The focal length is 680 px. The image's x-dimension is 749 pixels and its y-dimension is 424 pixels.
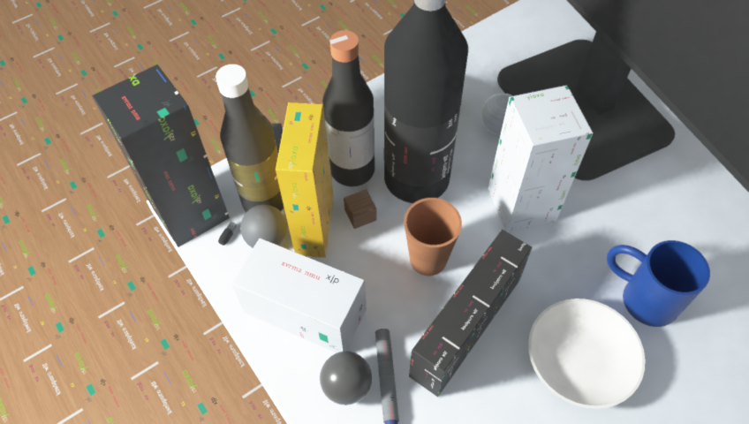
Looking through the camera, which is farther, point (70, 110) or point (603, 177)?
point (70, 110)

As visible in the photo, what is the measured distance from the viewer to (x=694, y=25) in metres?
0.712

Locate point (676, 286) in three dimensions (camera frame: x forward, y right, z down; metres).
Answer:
(0.804, 0.356, 0.088)

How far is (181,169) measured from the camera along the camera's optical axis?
0.751 meters

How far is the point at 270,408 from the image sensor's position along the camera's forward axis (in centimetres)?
146.6

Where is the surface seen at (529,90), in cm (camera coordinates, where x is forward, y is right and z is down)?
(97.2, 22.1, -17.3)

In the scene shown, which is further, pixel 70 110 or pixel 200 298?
pixel 70 110

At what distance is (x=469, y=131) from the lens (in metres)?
0.946

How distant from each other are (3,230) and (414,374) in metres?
1.378

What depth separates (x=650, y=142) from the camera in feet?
3.018

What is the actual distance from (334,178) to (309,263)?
186mm

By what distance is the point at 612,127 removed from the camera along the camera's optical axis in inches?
36.78

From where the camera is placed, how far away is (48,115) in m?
1.908

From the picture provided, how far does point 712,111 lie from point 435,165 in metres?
0.308

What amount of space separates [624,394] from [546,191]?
239mm

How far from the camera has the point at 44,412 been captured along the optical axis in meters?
1.466
